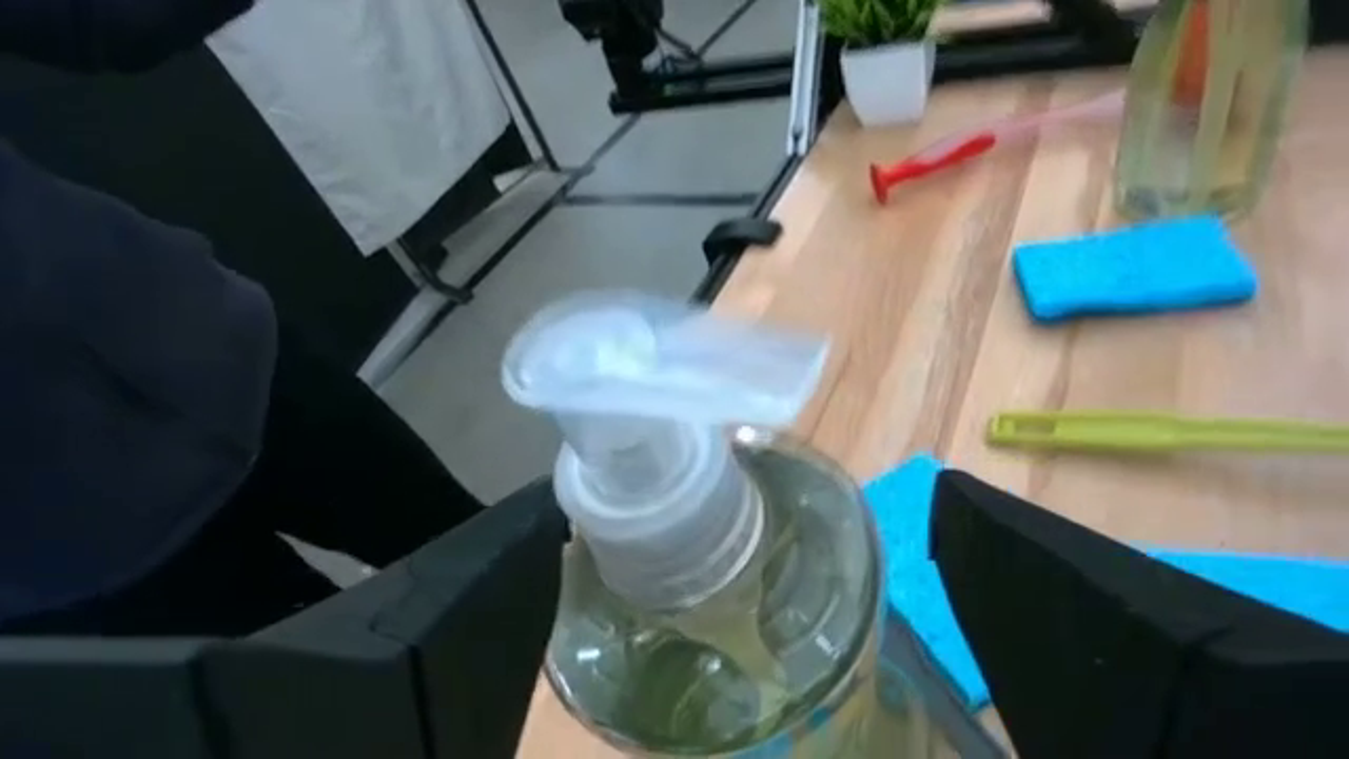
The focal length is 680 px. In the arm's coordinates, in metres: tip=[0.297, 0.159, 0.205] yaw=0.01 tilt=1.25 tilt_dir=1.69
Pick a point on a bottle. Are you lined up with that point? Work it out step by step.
Bottle: pixel (1225, 45)
Where the gripper would land, going straight down: (744, 499)
Gap right in the picture ≈ 0.249 m
Gap up in the picture ≈ 0.297 m
Picture right, in the arm's axes = (cos(yaw), sin(yaw)) = (cos(0.01), sin(0.01)) = (1.000, 0.010)
Picture up, in the arm's axes = (-sin(yaw), cos(yaw)) = (-0.010, 1.000)
Move = gap right × picture right + gap up × picture up = 0.249 × (1.000, 0.010) + 0.297 × (-0.010, 1.000) = (0.246, 0.299) m
New position = tip + move = (0.297, 0.159) + (0.246, 0.299) = (0.543, 0.458) m
Length of the move = √(0.246² + 0.299²) = 0.387 m
Lined up (within 0.02 m)? 0.387 ≥ 0.02, so no
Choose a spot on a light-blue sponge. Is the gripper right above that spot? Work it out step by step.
Light-blue sponge: pixel (1164, 264)
Where the gripper would land, going straight down: (744, 499)
Gap right in the picture ≈ 0.205 m
Gap up in the picture ≈ 0.249 m
Picture right, in the arm's axes = (cos(yaw), sin(yaw)) = (cos(0.01), sin(0.01)) = (1.000, 0.010)
Picture up, in the arm's axes = (-sin(yaw), cos(yaw)) = (-0.010, 1.000)
Move = gap right × picture right + gap up × picture up = 0.205 × (1.000, 0.010) + 0.249 × (-0.010, 1.000) = (0.203, 0.251) m
New position = tip + move = (0.297, 0.159) + (0.203, 0.251) = (0.500, 0.410) m
Length of the move = √(0.203² + 0.251²) = 0.323 m
Lined up (within 0.02 m)? 0.323 ≥ 0.02, so no
